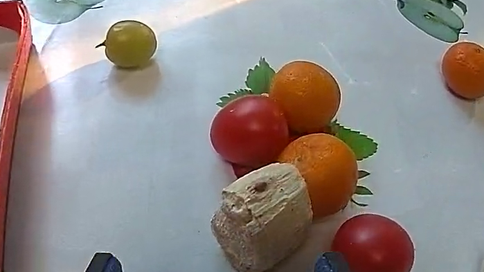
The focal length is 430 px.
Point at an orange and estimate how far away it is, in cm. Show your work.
Position in the image: (325, 174)
Endpoints: (303, 136), (346, 205)
Apparent span = √((346 - 303)² + (205 - 136)²) = 81 px
Real span ≈ 3.3 cm
Distance from the camera = focal length · real span / apparent span = 430 · 3.3 / 81 = 17.5 cm
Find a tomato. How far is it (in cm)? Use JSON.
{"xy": [375, 253], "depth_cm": 14.4}
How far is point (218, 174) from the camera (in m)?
0.191
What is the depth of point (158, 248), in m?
0.168
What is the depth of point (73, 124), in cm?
20.3
